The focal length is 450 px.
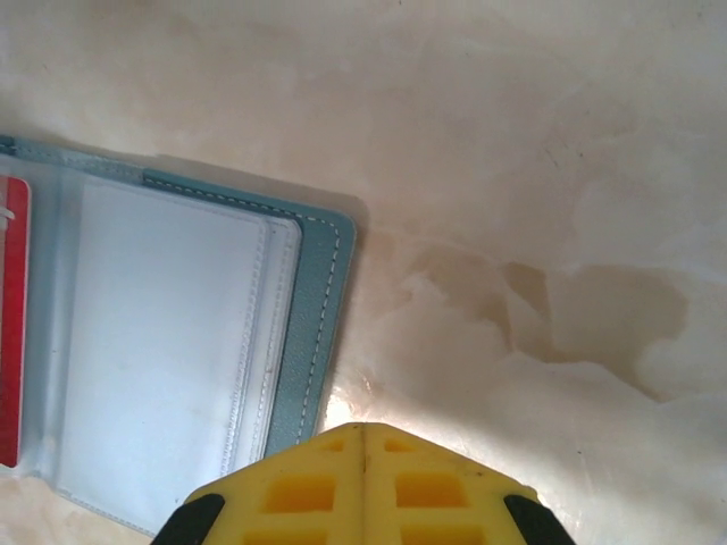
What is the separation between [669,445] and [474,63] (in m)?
0.097

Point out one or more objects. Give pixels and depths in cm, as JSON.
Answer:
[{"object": "red card", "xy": [11, 363], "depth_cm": 12.8}]

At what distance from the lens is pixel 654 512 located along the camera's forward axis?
10.4cm

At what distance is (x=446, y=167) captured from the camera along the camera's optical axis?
0.102 metres

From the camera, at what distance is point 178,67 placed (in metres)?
0.113

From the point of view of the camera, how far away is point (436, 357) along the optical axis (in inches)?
4.33

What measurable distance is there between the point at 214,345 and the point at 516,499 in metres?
0.082

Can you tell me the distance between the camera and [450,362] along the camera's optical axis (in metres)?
0.109

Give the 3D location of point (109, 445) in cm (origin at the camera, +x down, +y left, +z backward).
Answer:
(4.9, 7.5, -13.0)

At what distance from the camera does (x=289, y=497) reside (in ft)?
0.238

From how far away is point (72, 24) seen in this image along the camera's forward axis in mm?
117

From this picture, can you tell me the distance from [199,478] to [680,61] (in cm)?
15.5

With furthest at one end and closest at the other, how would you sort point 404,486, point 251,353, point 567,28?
1. point 251,353
2. point 567,28
3. point 404,486

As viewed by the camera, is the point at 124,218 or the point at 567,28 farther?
the point at 124,218

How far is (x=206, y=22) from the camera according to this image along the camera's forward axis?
0.359 ft

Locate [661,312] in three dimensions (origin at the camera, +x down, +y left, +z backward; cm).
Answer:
(0.8, -6.5, -9.7)

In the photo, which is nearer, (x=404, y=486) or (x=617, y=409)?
(x=404, y=486)

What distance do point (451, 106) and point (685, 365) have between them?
3.05 inches
